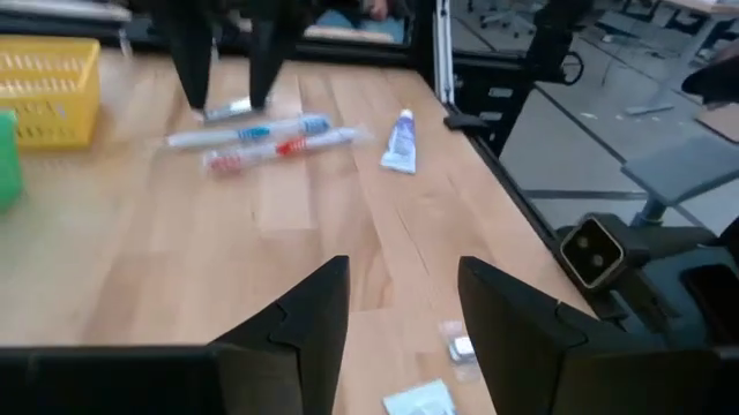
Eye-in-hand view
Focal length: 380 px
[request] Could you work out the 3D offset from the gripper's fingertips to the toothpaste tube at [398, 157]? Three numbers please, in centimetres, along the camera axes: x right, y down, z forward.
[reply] [1.7, -7.5, 28.0]
